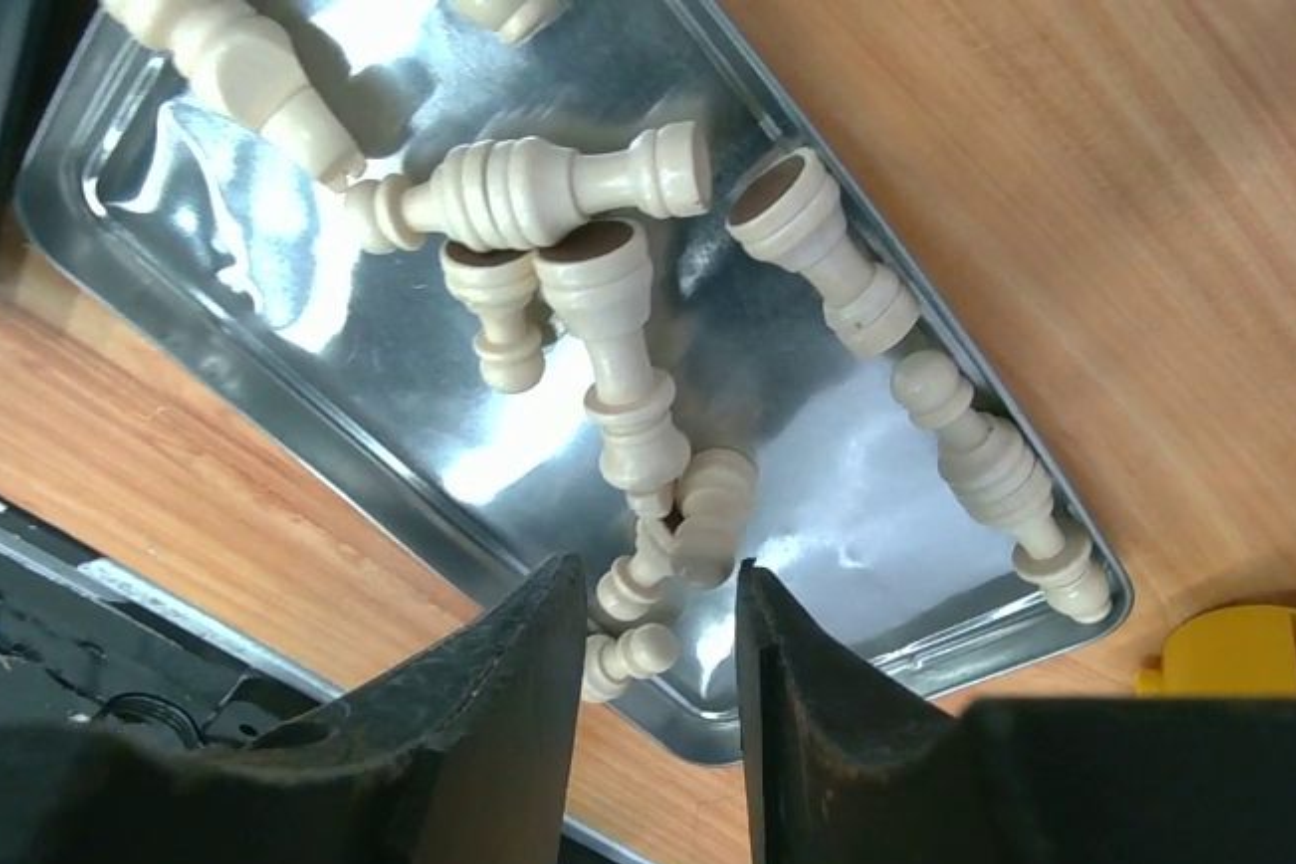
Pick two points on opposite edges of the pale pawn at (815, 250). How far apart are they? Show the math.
Actual size: about 3.3 cm
Edge pixels: (759, 175), (889, 349)
Size in pixels = sqrt((889 - 759)^2 + (349 - 175)^2) = 217 px
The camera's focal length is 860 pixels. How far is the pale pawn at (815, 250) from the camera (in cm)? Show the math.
Depth = focal length * actual size / size in pixels = 860 * 3.3 / 217 = 13.1 cm
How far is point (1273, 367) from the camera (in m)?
0.142
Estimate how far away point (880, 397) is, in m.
0.158
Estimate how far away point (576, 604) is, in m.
0.141
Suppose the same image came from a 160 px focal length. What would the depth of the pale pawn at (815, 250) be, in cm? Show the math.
Depth = focal length * actual size / size in pixels = 160 * 3.3 / 217 = 2.4 cm
